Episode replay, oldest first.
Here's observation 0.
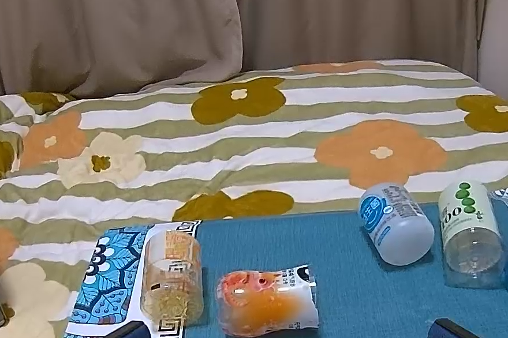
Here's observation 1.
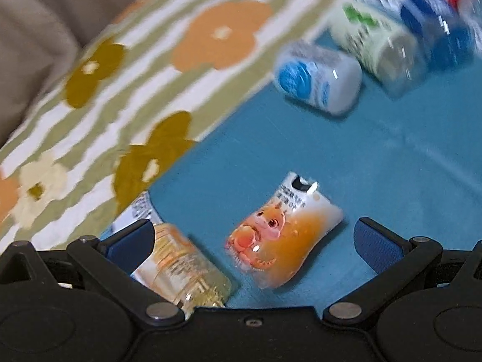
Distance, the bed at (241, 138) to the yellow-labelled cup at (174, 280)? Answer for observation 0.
About 27.6 in.
